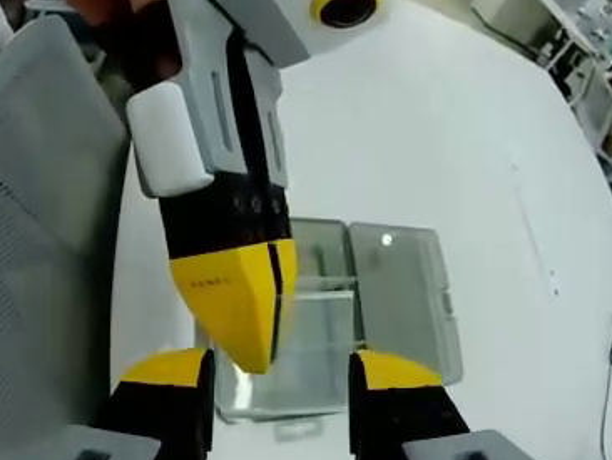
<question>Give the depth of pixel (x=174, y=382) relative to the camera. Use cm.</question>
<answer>8.6</answer>
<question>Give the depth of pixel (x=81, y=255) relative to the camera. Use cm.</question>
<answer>25.6</answer>
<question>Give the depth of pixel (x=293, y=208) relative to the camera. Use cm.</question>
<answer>35.3</answer>
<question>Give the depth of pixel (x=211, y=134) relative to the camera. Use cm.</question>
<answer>9.5</answer>
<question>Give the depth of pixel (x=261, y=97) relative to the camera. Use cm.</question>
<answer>14.1</answer>
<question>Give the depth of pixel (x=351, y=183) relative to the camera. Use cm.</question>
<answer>39.4</answer>
